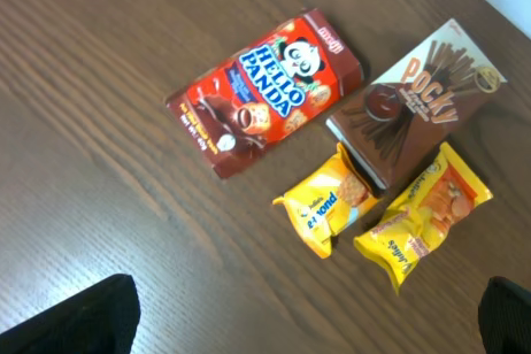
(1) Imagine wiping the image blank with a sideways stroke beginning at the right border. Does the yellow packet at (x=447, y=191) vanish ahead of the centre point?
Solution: Yes
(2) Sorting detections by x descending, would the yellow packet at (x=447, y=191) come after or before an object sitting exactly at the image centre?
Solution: Before
